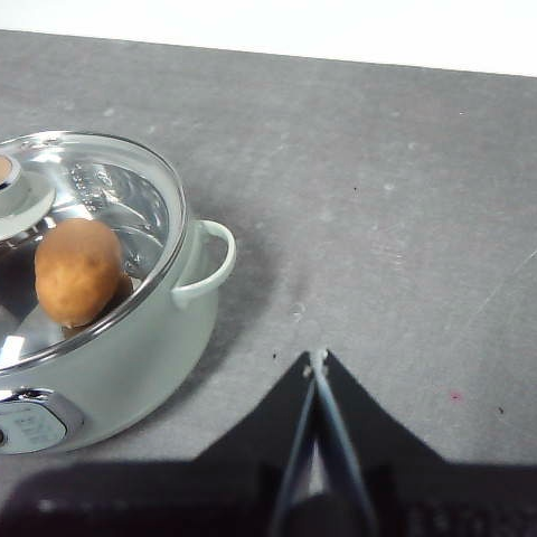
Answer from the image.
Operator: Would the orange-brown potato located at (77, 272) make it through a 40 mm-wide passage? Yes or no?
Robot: No
